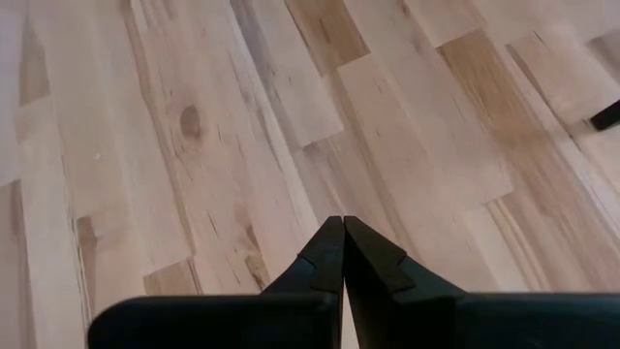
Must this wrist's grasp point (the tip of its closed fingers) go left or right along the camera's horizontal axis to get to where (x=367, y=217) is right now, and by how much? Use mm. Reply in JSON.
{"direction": "right", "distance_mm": 24}

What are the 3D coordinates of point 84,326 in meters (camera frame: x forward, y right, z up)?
(0.220, -0.164, -0.108)

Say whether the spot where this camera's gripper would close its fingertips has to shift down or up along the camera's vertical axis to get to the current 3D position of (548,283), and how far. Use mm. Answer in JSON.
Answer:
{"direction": "down", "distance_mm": 47}

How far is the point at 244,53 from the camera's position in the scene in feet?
0.856

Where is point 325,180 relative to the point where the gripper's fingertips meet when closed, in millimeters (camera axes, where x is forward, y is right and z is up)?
(113, -4, 14)

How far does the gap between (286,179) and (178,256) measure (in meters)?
0.094

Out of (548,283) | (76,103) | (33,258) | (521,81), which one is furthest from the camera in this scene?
(76,103)

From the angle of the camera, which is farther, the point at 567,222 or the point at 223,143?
the point at 223,143

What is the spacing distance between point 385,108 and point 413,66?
4.0 cm

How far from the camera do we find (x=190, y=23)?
278 mm

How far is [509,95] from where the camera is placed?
21.9 centimetres

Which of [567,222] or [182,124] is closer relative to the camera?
[567,222]

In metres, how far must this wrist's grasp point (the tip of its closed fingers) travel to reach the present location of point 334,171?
0.116

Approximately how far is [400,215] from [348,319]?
0.243 ft

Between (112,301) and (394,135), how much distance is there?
9.20 inches

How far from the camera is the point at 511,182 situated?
0.204m

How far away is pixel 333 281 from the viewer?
62 millimetres

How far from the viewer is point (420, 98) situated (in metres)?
0.228

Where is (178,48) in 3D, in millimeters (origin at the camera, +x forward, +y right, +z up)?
(273, -120, 110)

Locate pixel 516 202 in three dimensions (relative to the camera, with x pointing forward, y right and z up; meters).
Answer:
(0.200, 0.129, -0.018)

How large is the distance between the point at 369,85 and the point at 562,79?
0.434 ft

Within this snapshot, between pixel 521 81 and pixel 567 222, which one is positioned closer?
pixel 567 222

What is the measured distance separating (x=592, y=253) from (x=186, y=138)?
0.286 metres

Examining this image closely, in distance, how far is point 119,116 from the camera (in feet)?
0.863

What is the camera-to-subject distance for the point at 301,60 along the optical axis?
0.251m

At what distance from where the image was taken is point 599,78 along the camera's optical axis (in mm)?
213

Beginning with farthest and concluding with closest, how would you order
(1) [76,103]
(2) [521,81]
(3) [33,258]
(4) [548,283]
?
(1) [76,103]
(3) [33,258]
(2) [521,81]
(4) [548,283]
